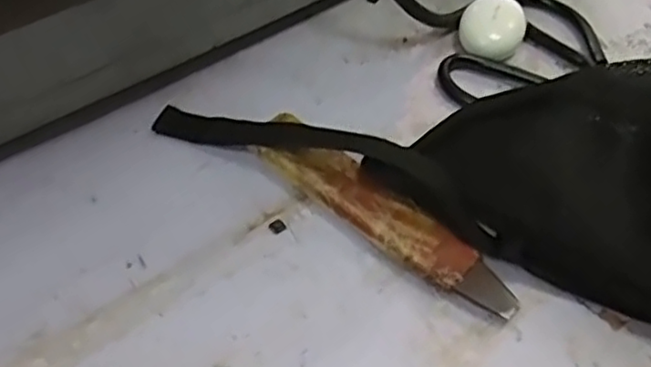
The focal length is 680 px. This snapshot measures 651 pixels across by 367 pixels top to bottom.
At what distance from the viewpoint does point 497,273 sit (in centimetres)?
38.1

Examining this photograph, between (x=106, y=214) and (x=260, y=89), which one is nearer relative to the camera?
(x=106, y=214)

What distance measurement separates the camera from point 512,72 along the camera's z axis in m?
0.486

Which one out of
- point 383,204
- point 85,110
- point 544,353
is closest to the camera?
point 544,353

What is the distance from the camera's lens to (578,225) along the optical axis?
0.366 metres

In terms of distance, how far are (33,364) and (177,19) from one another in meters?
0.219

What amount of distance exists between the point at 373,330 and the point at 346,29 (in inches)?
9.99

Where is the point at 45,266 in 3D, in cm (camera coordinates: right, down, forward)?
(-15.5, 4.6, 37.6)

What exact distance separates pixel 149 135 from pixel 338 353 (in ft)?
0.628

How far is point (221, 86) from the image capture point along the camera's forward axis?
472mm

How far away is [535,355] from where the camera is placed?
1.166 feet

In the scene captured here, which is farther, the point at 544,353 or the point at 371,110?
the point at 371,110

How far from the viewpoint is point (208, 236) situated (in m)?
0.395

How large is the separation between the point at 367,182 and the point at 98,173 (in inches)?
6.47

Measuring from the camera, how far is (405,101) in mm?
473

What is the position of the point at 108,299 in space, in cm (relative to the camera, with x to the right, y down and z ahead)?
(-11.6, 6.2, 36.5)

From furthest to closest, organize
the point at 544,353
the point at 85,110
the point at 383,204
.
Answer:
the point at 85,110
the point at 383,204
the point at 544,353

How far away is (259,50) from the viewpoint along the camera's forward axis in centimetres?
50.4

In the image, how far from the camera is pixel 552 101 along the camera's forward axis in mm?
378

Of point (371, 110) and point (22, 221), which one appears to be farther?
point (371, 110)

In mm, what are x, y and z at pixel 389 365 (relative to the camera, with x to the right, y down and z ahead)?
(33, 93, 347)

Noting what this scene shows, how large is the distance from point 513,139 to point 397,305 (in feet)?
0.373

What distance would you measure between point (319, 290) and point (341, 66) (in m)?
0.186
